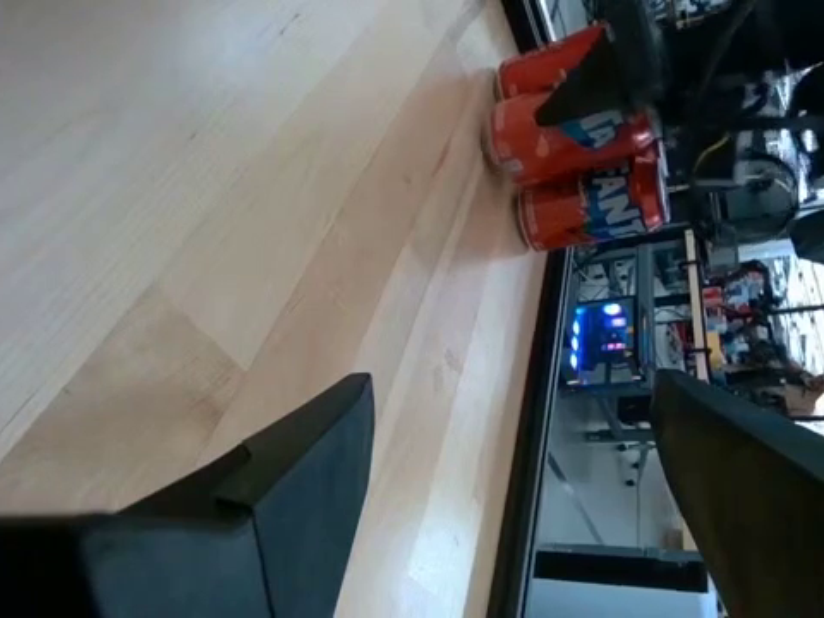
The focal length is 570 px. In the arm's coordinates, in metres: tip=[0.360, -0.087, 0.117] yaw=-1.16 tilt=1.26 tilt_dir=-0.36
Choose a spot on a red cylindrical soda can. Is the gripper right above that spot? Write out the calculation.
Red cylindrical soda can: pixel (543, 153)
Where the gripper would land: (81, 446)
Offset right in the picture ≈ 0.277 m
Offset up in the picture ≈ 0.274 m
Picture right, in the arm's axes = (cos(yaw), sin(yaw)) = (cos(-1.16), sin(-1.16)) = (0.399, -0.917)
Picture up, in the arm's axes = (-sin(yaw), cos(yaw)) = (0.917, 0.399)
Move = offset right × picture right + offset up × picture up = 0.277 × (0.399, -0.917) + 0.274 × (0.917, 0.399) = (0.362, -0.145) m
New position = tip + move = (0.360, -0.087) + (0.362, -0.145) = (0.722, -0.232) m
Distance to move = √(0.362² + (-0.145)²) = 0.390 m
Lined up (within 0.02 m)? 0.390 ≥ 0.02, so no
